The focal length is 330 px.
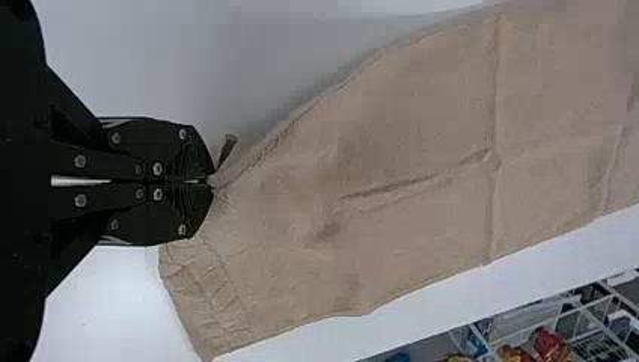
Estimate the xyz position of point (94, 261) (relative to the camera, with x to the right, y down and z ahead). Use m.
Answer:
(-0.223, 0.080, 0.314)

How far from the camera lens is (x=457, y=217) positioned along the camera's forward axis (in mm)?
414

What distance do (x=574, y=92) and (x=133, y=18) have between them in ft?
1.485

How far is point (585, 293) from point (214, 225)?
91.54 inches

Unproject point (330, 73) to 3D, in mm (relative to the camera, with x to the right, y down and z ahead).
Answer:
(6, -96, 295)

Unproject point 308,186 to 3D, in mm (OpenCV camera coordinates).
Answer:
(-17, 7, 339)

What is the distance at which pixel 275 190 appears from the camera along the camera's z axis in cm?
33.2

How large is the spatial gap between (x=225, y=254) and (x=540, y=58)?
0.394m

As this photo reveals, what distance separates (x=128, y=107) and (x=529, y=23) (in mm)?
380

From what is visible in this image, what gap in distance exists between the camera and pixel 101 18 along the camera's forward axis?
9.30 inches

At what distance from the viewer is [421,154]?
35.8 cm

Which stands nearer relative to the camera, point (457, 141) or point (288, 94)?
point (288, 94)

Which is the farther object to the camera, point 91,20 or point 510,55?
point 510,55

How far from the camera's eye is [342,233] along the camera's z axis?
1.233ft

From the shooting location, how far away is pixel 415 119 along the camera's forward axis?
0.338m

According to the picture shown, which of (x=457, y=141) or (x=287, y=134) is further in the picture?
(x=457, y=141)

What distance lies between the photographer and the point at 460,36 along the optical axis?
310 mm

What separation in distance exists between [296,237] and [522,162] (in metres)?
0.291

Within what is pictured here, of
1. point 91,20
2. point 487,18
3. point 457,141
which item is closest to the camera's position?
point 91,20

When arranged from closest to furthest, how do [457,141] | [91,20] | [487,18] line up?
1. [91,20]
2. [487,18]
3. [457,141]

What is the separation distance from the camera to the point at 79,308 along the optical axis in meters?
0.332

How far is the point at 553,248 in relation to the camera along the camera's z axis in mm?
495

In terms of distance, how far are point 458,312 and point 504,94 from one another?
336mm
